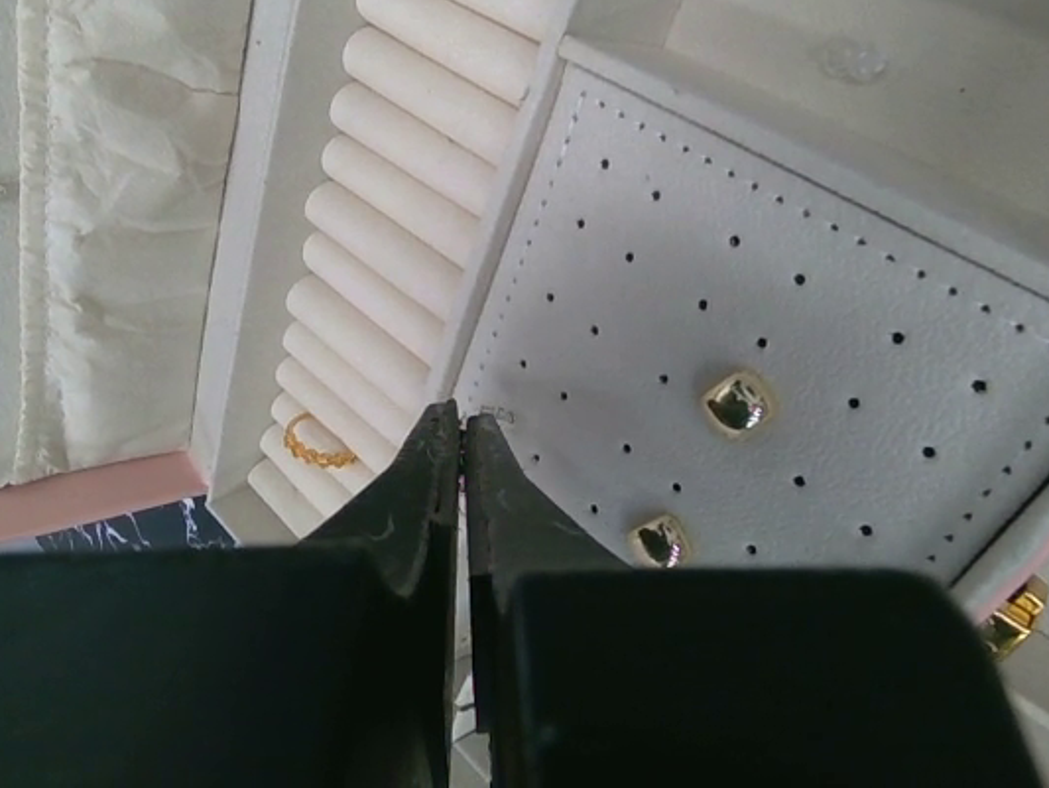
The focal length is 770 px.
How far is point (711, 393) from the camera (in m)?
0.130
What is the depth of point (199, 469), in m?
0.251
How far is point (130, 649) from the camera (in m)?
0.031
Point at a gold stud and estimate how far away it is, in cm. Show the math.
Pixel: (740, 404)
Opposite edges: (713, 424), (766, 386)
Span in pixels = √((766 − 713)² + (424 − 386)²) = 65 px
Actual span ≈ 1.1 cm
Distance from the camera = focal length × actual span / span in pixels = 770 × 1.1 / 65 = 13.0 cm
